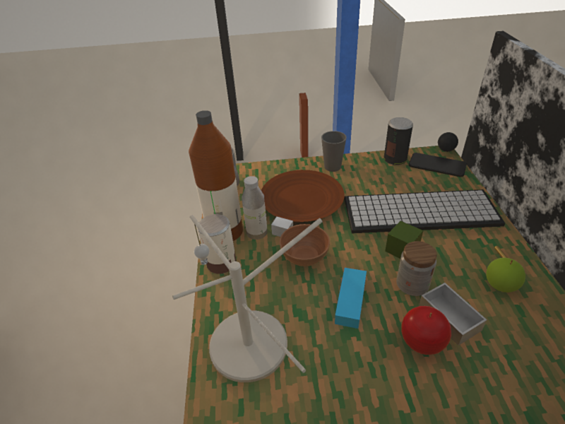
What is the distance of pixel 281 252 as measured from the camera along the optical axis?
0.663 metres

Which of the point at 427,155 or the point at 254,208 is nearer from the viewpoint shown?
the point at 254,208

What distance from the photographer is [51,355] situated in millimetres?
1831

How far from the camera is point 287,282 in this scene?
874mm

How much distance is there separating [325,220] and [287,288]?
9.05 inches

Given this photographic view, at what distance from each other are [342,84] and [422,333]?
187.0 cm

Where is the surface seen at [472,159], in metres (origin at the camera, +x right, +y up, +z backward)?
(0.569, 0.157, -1.234)

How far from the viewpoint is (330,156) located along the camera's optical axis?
3.732 ft

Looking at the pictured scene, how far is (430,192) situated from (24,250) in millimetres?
2277

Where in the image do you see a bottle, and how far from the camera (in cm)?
[215, 173], 84.5 cm

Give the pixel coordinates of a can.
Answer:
[221,238]

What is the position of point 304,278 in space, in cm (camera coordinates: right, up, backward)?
(4.6, -14.1, -88.1)

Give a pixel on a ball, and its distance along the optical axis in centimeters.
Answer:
[448,141], 118.7 centimeters

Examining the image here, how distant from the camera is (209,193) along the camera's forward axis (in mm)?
877

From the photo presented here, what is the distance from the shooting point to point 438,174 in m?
1.140

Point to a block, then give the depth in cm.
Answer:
[350, 298], 79.9 cm

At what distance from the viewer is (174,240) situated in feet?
7.743

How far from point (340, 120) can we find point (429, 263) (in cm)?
181.0

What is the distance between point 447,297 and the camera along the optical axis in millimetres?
815

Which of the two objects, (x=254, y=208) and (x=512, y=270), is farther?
(x=254, y=208)

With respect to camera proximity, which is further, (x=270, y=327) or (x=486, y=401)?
(x=270, y=327)
